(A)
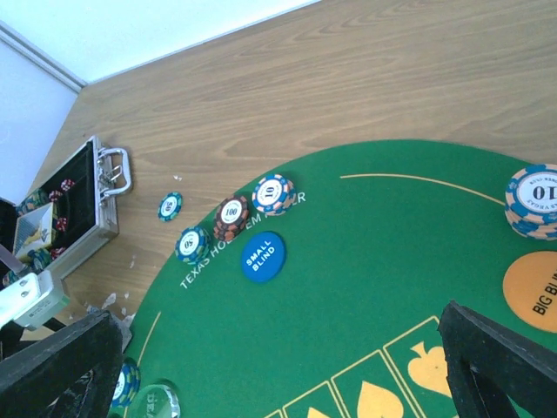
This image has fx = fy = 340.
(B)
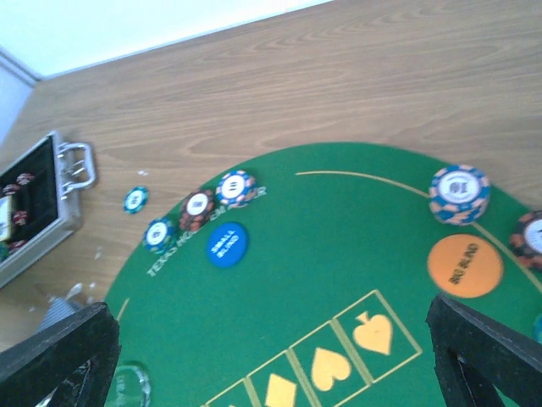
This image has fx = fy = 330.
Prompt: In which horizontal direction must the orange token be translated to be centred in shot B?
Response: left

